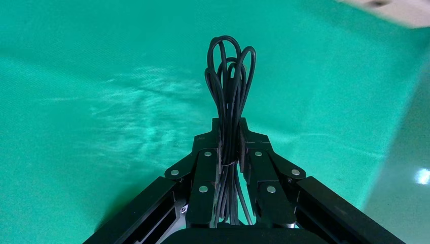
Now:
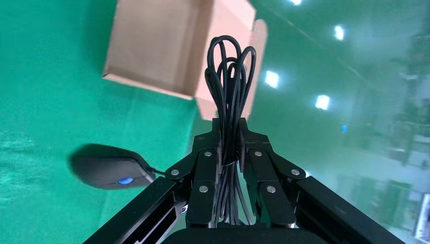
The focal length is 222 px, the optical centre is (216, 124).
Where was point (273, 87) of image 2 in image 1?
out of view
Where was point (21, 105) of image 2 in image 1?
[190, 26]
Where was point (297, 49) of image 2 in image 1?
out of view
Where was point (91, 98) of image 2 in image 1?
[279, 20]
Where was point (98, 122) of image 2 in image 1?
[284, 63]
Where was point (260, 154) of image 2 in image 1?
on the gripper
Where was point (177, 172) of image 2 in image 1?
on the gripper
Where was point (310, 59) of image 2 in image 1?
out of view
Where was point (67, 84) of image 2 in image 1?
out of view
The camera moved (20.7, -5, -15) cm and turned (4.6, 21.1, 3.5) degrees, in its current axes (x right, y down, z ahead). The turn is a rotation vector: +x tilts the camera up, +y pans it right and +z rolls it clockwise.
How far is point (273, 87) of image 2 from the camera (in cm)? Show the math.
Match in image 1: out of view, so can't triangulate
Estimated depth ≈ 70.1 cm
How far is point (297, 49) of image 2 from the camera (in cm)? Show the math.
Match in image 1: out of view, so can't triangulate
Estimated depth ≈ 74.6 cm
